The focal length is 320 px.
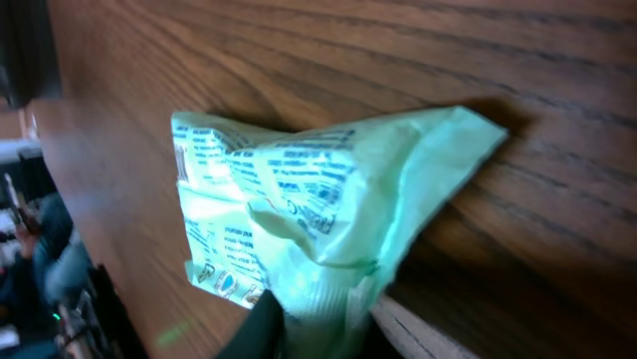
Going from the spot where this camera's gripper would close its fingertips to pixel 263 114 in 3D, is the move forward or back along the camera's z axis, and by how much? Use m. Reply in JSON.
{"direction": "forward", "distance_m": 0.028}

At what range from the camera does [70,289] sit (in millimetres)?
1428

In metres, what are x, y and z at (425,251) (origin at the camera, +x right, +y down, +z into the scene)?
(0.029, 0.020, 0.086)

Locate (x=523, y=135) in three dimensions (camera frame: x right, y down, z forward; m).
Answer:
(0.042, -0.009, 0.065)

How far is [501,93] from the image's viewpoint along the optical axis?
2.62 inches

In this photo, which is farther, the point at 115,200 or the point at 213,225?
the point at 115,200

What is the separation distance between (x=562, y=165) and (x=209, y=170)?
0.105 metres

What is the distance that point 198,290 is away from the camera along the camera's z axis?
0.682 feet

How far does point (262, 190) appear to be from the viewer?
0.091 m

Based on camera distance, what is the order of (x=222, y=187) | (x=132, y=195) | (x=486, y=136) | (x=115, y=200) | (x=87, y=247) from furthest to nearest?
(x=87, y=247)
(x=115, y=200)
(x=132, y=195)
(x=222, y=187)
(x=486, y=136)

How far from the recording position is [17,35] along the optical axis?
33.7 centimetres

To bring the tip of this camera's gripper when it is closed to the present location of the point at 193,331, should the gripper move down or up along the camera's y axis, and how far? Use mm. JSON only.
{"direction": "down", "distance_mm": 76}

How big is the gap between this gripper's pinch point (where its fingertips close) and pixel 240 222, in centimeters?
4.1

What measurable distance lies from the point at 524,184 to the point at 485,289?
1.09 inches

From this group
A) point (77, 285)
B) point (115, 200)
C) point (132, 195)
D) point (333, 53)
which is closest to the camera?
point (333, 53)

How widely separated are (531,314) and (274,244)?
0.061 m

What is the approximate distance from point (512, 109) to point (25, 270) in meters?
2.174

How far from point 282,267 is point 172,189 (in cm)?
15.1

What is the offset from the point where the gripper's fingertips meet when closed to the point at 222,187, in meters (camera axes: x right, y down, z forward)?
(-0.034, -0.031, 0.024)

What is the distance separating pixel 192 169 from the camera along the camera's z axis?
0.128 m

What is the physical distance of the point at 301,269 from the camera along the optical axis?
7.4 centimetres

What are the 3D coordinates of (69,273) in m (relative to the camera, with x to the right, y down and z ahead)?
(-1.106, 0.429, 1.434)

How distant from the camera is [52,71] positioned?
1.224ft

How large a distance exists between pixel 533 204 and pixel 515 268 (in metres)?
0.016

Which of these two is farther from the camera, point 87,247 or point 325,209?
point 87,247

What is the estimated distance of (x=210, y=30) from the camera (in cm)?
13.6

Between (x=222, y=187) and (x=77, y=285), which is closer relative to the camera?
(x=222, y=187)
